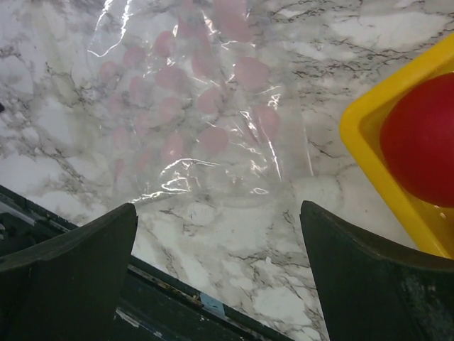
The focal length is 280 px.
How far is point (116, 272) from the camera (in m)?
0.120
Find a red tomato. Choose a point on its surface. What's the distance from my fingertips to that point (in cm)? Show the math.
Where the fingertips would meet: at (217, 209), depth ≈ 14.9 cm
Red tomato: at (416, 135), depth ≈ 15.0 cm
Forward = object depth - fingertip depth = 15.0 - 14.9 = 0.1 cm
Right of the fingertips ≈ 10.8 cm
Down from the fingertips ≈ -4.0 cm
Straight-line distance = √(forward² + right² + down²) = √(0.1² + 10.8² + (-4.0)²) = 11.5 cm
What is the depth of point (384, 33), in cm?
20.8
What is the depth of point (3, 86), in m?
0.441
